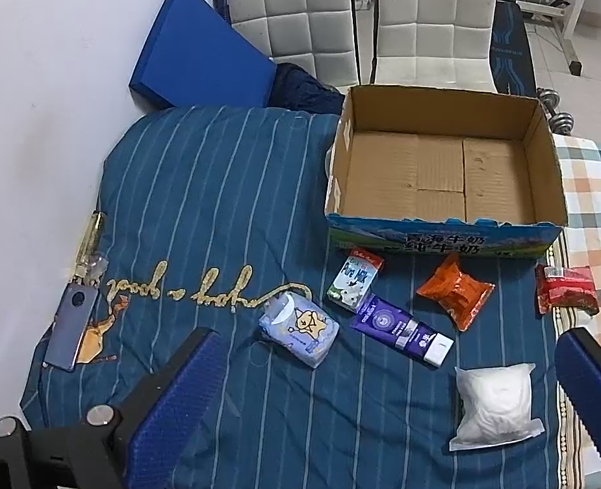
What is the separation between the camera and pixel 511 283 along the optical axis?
53.8 centimetres

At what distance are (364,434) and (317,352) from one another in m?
0.128

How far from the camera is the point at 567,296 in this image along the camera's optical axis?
48.8 cm

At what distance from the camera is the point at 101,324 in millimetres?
612

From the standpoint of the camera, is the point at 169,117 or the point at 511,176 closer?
the point at 511,176

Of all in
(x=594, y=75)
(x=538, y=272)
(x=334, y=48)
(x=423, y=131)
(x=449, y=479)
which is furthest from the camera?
(x=594, y=75)

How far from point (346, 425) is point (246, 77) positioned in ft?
2.919

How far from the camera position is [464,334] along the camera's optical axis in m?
0.522

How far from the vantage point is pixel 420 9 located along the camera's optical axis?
1059mm

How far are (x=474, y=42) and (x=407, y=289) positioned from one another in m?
1.000

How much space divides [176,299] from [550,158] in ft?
2.057

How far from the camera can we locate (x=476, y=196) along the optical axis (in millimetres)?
606

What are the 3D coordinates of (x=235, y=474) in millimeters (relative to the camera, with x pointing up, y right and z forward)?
(-317, -106, 488)

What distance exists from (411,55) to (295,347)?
109.5cm

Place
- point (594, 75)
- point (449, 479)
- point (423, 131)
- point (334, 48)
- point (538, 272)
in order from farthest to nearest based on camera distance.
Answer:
point (594, 75) → point (334, 48) → point (423, 131) → point (538, 272) → point (449, 479)

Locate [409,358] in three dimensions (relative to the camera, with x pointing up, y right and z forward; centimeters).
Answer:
(-16.0, 14.4, 52.1)

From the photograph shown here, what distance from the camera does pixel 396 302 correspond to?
1.844 feet

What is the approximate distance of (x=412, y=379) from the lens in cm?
50.9

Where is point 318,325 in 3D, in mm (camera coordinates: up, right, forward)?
(-111, 22, 542)

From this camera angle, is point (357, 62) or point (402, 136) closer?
point (402, 136)

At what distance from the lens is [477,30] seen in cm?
106.9

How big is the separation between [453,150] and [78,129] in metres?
0.690

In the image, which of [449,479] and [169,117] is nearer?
[449,479]
